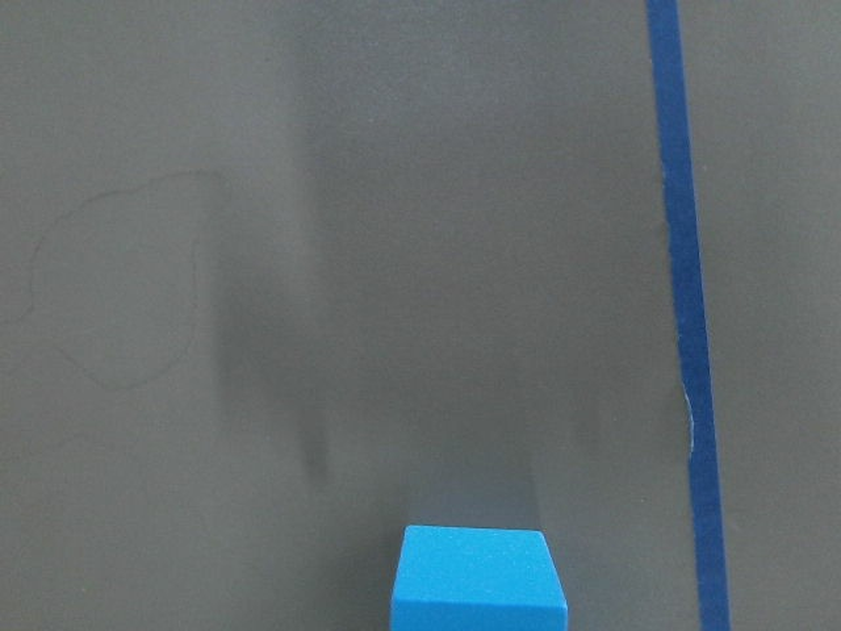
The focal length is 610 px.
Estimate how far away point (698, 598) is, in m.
0.21
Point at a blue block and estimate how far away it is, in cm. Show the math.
Location: (465, 579)
Edges: (396, 578), (557, 578)
Apparent size = 557 - 396 = 161 px
Actual size ≈ 4.4 cm
Distance = focal length · actual size / apparent size = 610 · 4.4 / 161 = 16.7 cm
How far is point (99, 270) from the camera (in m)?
0.21
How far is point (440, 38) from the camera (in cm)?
20.3
